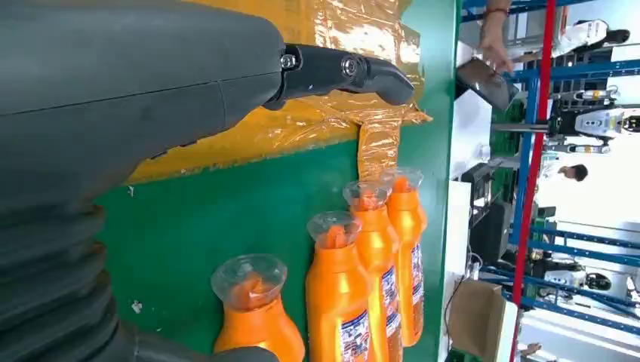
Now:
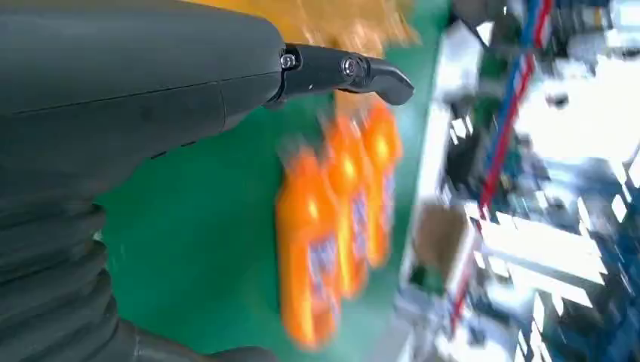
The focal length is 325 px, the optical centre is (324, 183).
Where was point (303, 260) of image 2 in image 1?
[334, 342]
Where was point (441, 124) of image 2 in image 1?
[462, 200]
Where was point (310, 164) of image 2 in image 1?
[339, 238]
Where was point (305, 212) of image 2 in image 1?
[335, 287]
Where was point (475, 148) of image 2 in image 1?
[501, 224]
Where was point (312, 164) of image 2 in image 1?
[340, 237]
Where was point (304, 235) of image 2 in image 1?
[335, 313]
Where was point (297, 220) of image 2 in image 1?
[327, 297]
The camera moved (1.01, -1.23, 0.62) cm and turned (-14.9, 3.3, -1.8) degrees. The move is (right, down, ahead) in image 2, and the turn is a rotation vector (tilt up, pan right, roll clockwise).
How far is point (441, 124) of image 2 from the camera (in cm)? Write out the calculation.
In image 1: (462, 200)
Lens distortion: small
Corrected for the turn = (462, 200) rotated by (14.9, -3.3, 1.8) degrees = (443, 119)
Disparity in y = 119 − 124 = -5 px, too small to triangulate
Estimated depth ≈ 80.3 cm
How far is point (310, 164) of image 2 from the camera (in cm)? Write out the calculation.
In image 1: (339, 238)
Lens distortion: small
Corrected for the turn = (339, 238) rotated by (14.9, -3.3, 1.8) degrees = (320, 153)
Disparity in y = 153 − 164 = -11 px
Pixels from centre = 153 − 183 = -30 px
Depth = (focal length × move down − pixels from centre × move ahead) / disparity = (325 × (-1.23) − (-30) × 0.62) / (-11) = (-399.75 − (-18.6)) / (-11) = -381.15 / (-11) = 34.6 cm
